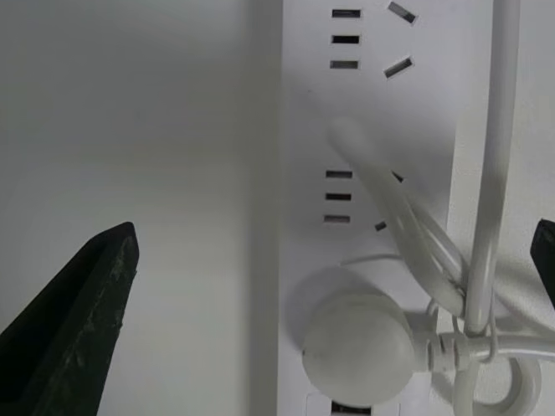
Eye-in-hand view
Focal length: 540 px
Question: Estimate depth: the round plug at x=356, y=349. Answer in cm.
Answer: The depth is 15.5 centimetres.

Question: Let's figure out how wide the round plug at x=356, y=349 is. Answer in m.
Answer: Close to 0.032 metres.

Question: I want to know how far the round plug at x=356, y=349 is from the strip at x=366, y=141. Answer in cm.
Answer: The distance is about 5.9 centimetres.

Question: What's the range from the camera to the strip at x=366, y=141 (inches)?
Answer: The strip at x=366, y=141 sits about 5.8 inches away.

